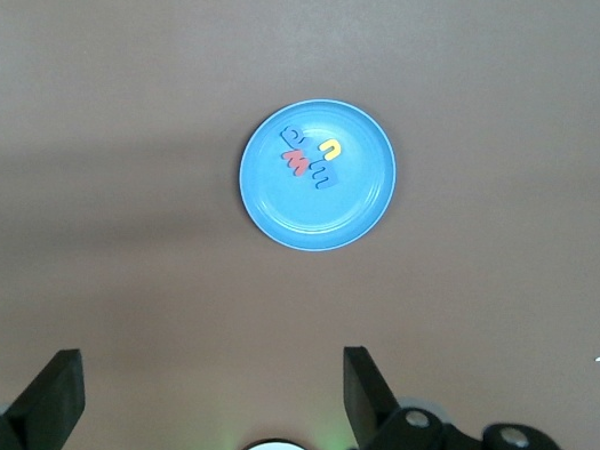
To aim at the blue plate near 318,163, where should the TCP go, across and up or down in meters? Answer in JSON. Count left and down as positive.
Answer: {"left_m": -0.111, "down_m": -0.051}
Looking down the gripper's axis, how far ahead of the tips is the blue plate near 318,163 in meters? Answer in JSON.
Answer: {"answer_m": 0.416}
